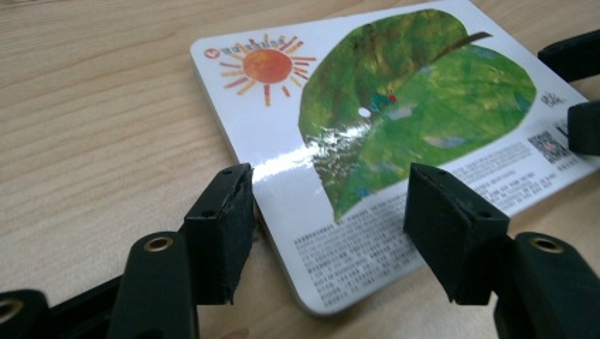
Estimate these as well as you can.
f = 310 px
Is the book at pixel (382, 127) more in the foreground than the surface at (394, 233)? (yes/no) no
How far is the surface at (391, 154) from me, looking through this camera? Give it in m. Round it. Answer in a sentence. The camera sees the surface at (391, 154) at a depth of 0.11 metres.
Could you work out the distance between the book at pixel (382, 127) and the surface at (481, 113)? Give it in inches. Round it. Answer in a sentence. The real-world distance between the book at pixel (382, 127) and the surface at (481, 113) is approximately 2 inches.
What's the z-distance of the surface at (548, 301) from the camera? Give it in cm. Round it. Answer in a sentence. From where the picture was taken, the surface at (548, 301) is about 5 centimetres away.
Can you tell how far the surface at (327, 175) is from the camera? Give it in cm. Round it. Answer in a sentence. From the viewpoint of this photo, the surface at (327, 175) is 10 centimetres away.
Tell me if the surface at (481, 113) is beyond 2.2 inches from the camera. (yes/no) yes
